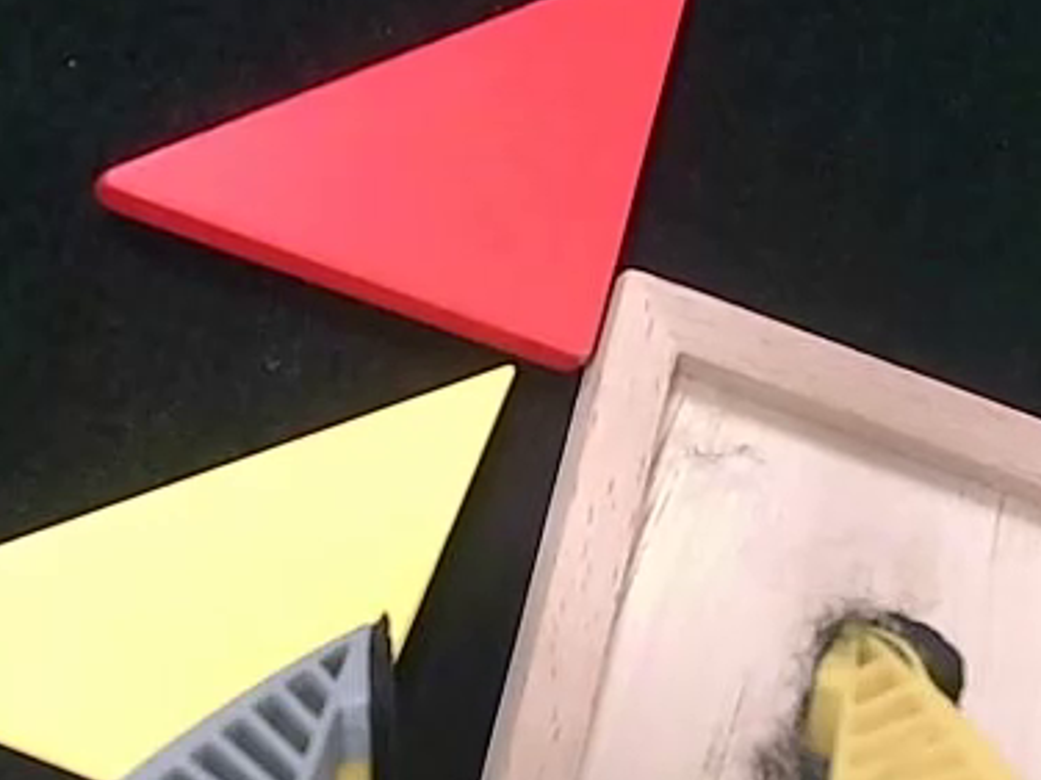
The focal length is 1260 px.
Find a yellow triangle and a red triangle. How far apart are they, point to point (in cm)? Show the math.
Yellow triangle: pixel (81, 640), depth ≈ 14.7 cm
Red triangle: pixel (444, 183), depth ≈ 16.6 cm
Difference in the image plane ≈ 7.1 cm
Depth difference = 16.6 - 14.7 = 1.9 cm
Total distance = √(difference in the image plane² + depth difference²) = √(7.1² + 1.9²) = 7.3 cm
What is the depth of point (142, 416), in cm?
16.0
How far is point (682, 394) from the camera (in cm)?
17.3
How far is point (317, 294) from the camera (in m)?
0.167
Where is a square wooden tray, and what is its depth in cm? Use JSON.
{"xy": [765, 479], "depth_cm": 17.4}
